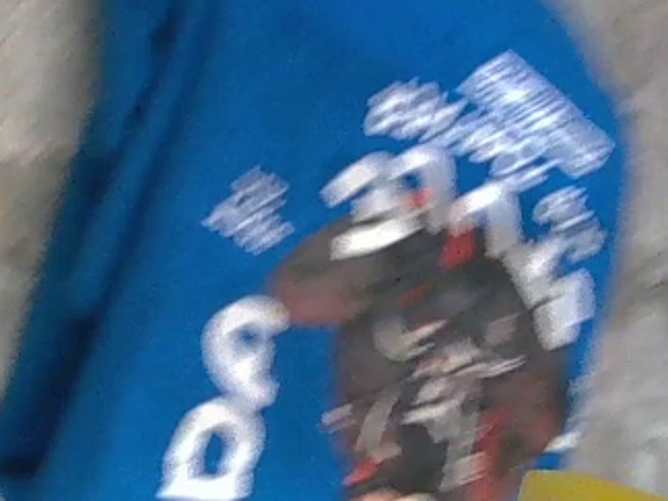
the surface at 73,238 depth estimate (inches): 8.4
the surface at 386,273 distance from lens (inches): 10.8
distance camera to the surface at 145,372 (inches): 8.1
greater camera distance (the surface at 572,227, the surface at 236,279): surface at 572,227
